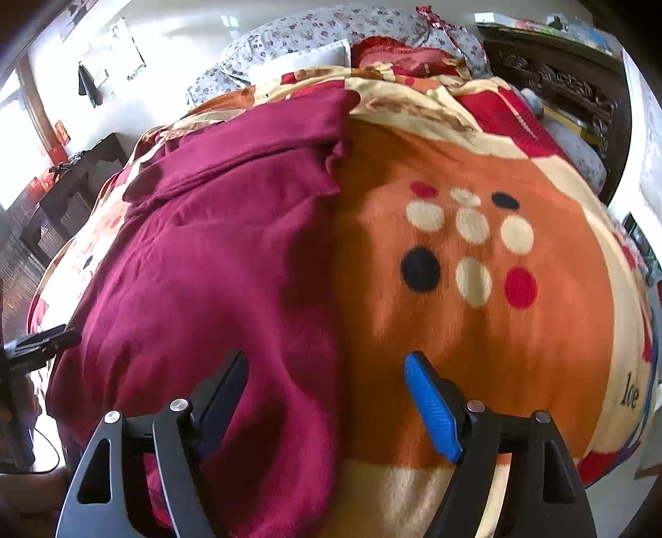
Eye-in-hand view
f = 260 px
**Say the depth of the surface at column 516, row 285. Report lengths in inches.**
5.4 in.

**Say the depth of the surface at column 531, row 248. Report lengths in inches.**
5.7 in.

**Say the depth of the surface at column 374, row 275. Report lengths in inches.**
6.1 in.

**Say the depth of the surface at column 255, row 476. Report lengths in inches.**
3.7 in.

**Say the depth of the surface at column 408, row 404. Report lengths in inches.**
4.4 in.

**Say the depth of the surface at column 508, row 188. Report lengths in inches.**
7.6 in.

